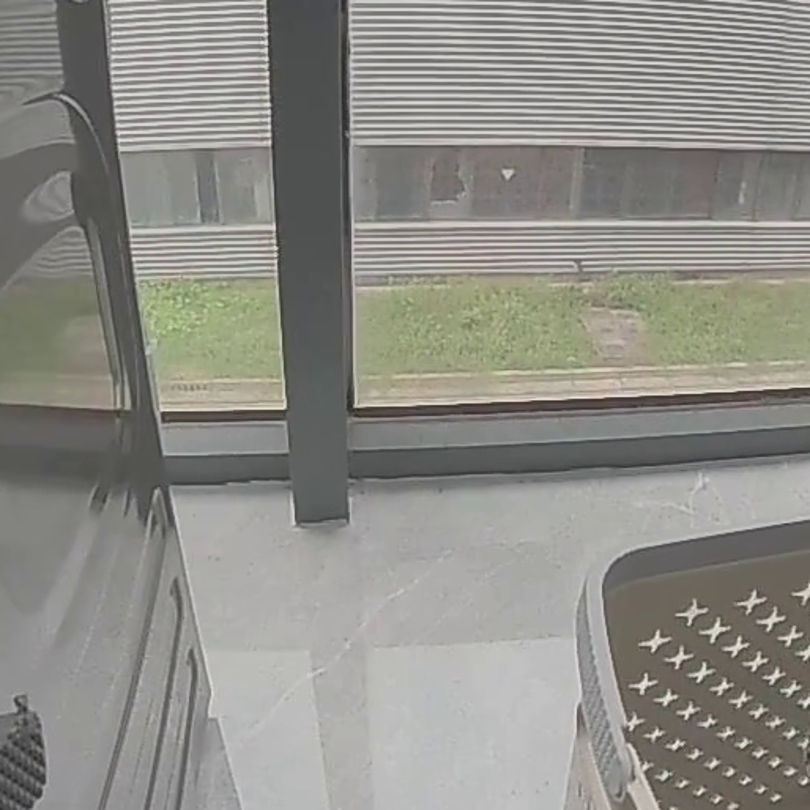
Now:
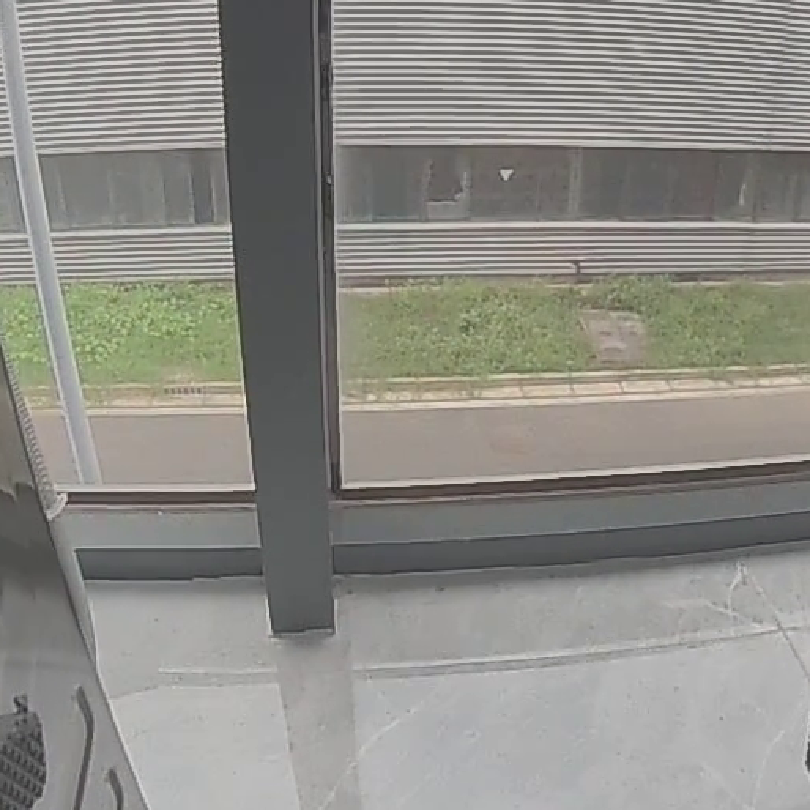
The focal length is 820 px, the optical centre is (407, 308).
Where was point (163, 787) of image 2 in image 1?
[204, 639]
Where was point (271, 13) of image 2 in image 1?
out of view
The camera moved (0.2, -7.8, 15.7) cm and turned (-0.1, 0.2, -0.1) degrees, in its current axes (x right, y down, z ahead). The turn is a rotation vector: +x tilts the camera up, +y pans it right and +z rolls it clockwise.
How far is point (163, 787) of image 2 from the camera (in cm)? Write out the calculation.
Match in image 1: (204, 639)
Lens distortion: too large to triangulate
Depth ≈ 63.0 cm
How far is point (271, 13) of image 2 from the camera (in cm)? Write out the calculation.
Match in image 1: out of view, so can't triangulate
Depth ≈ 52.9 cm
